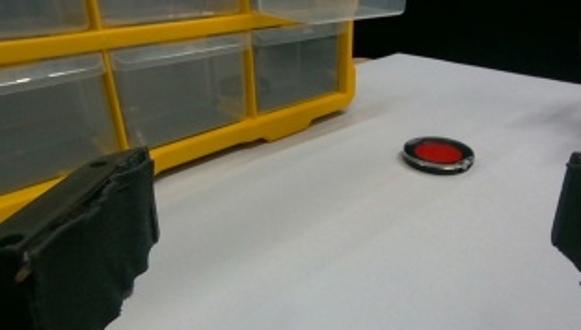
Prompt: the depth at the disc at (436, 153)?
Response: Roughly 34.9cm.

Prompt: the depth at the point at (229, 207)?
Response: Roughly 29.8cm.

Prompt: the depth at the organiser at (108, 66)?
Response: Roughly 28.4cm.

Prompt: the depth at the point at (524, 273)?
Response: Roughly 22.6cm.

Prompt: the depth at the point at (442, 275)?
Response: Roughly 22.8cm.

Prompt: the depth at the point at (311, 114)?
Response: Roughly 42.4cm.

